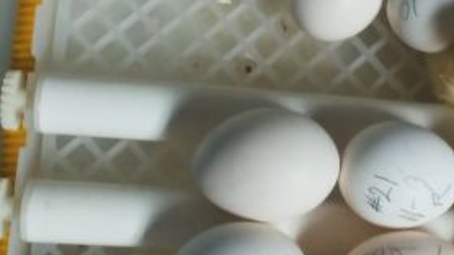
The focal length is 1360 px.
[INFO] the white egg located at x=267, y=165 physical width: 4.4 centimetres
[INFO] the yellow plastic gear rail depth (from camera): 58.3 centimetres
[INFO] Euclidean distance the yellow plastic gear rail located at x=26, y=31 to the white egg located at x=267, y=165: 13.0 centimetres
